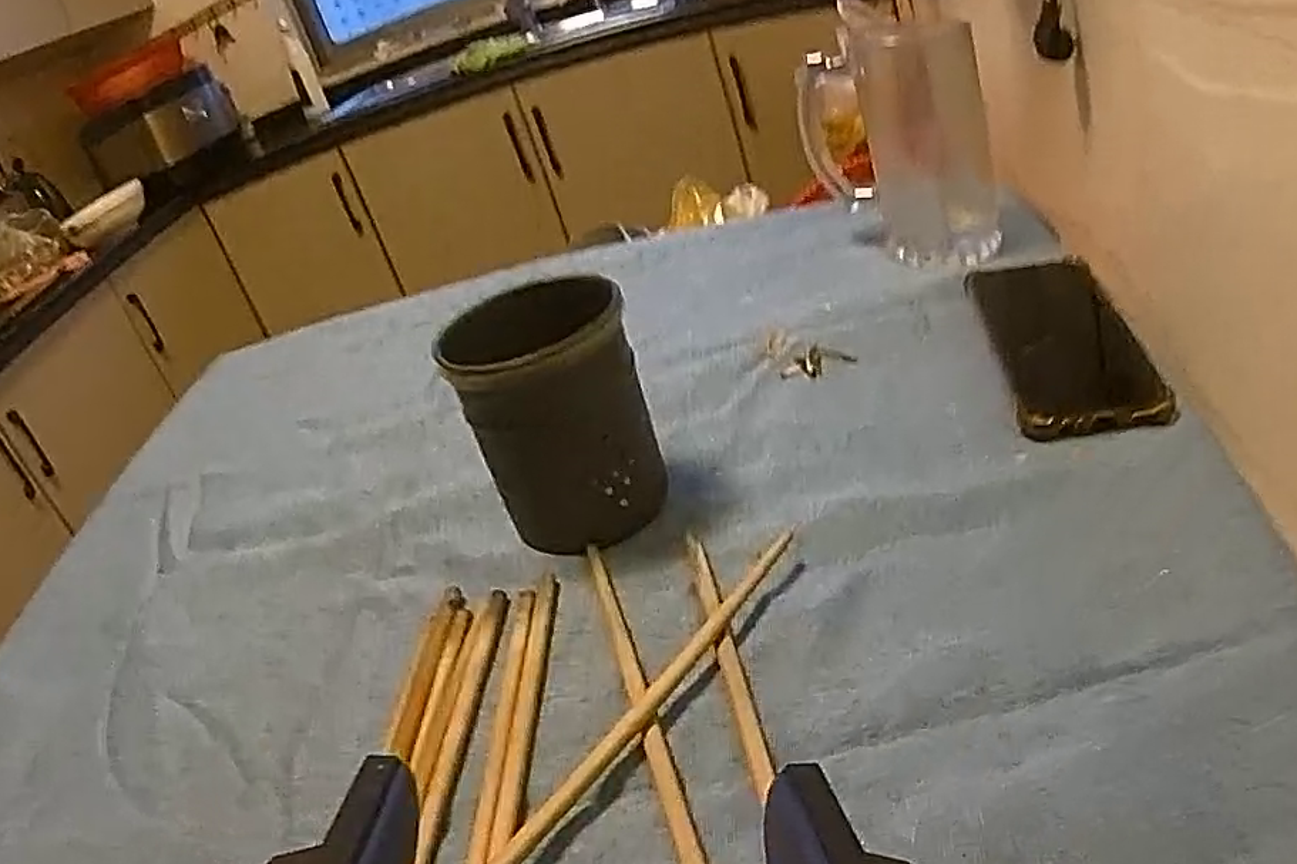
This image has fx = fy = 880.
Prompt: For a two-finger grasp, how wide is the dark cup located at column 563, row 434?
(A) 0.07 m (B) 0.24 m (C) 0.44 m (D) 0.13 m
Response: A

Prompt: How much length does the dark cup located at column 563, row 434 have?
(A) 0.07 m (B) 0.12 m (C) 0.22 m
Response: B

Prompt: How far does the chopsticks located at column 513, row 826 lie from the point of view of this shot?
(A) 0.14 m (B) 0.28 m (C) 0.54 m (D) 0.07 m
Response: B

